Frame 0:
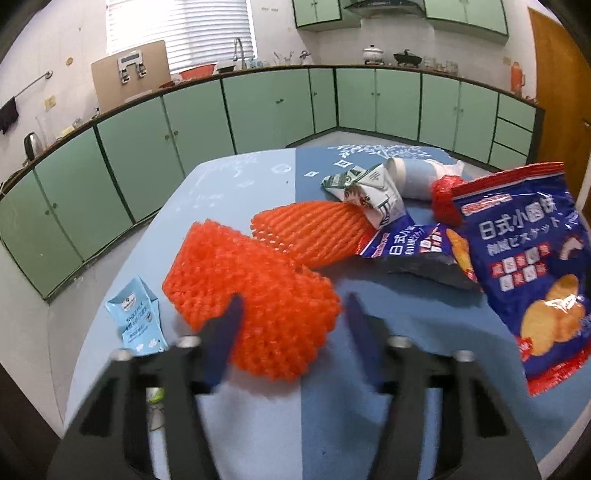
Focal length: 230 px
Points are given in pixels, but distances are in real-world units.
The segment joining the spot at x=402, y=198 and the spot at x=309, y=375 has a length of 0.244 metres.
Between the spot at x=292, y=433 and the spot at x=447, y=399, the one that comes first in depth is the spot at x=447, y=399.
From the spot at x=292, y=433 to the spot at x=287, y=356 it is 0.056 metres.
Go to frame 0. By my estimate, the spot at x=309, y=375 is 0.133 metres from the camera.
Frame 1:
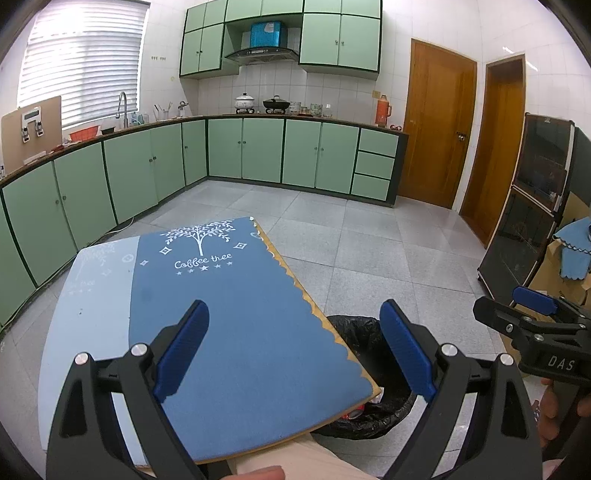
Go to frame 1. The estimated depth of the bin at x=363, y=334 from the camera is 0.620 metres.
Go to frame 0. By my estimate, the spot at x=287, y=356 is 0.112 metres from the camera.
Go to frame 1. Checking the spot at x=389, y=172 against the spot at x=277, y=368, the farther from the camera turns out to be the spot at x=389, y=172.
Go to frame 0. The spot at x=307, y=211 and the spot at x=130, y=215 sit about 1.453 metres from each other.
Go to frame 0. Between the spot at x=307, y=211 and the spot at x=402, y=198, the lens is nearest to the spot at x=307, y=211.
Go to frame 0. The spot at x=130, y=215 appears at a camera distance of 1.189 metres.
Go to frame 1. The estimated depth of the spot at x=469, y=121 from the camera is 1.976 metres.
